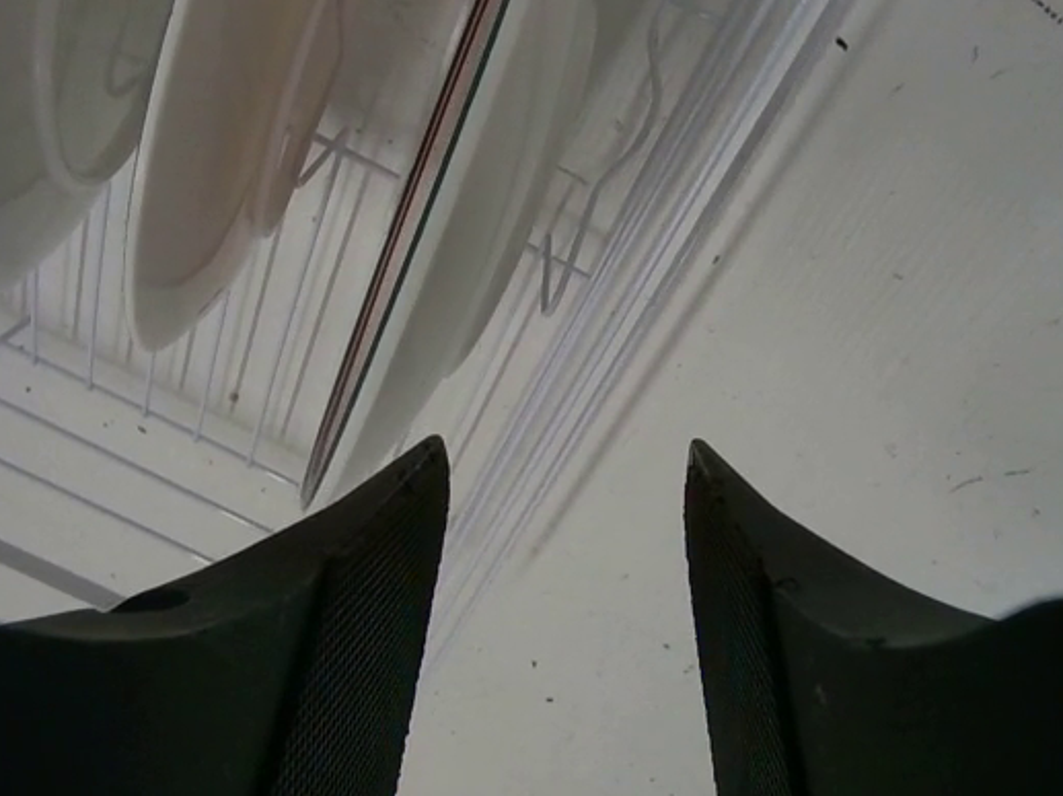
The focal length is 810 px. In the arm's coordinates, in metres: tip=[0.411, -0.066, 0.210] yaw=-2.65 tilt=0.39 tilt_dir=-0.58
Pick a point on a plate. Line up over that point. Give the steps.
Plate: pixel (500, 126)
Going straight down, the gripper lands at: (684, 153)
Gap right in the image ≈ -0.017 m
Gap up in the image ≈ 0.055 m
Image right, in the arm's axes = (cos(yaw), sin(yaw)) = (cos(-2.65), sin(-2.65)) = (-0.882, -0.472)
Image up, in the arm's axes = (-sin(yaw), cos(yaw)) = (0.472, -0.882)
Move = gap right × image right + gap up × image up = -0.017 × (-0.882, -0.472) + 0.055 × (0.472, -0.882) = (0.041, -0.040) m
Goal = tip + move = (0.411, -0.066) + (0.041, -0.040) = (0.452, -0.106) m
Length of the move = √(0.041² + (-0.040)²) = 0.057 m
Lined up before the move (within 0.02 m)? 0.057 ≥ 0.02, so no
